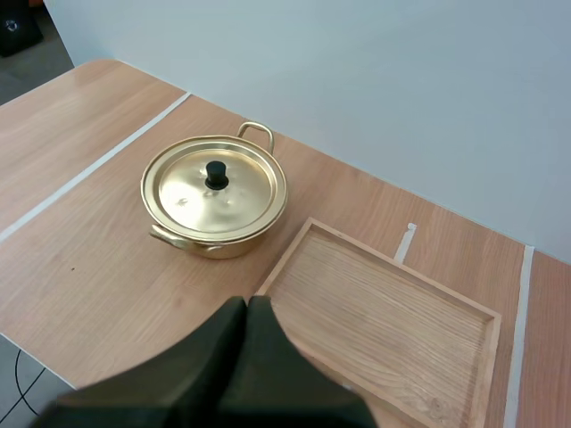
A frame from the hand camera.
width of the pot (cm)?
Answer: 16.3
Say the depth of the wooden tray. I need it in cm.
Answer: 41.6
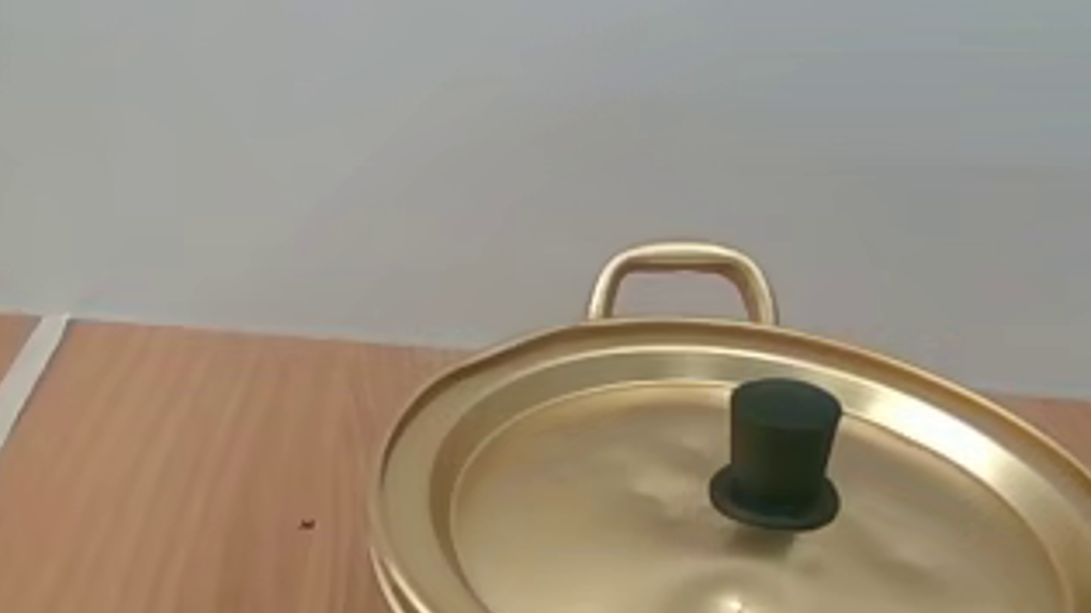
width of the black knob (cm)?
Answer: 2.0
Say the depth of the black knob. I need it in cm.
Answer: 27.3
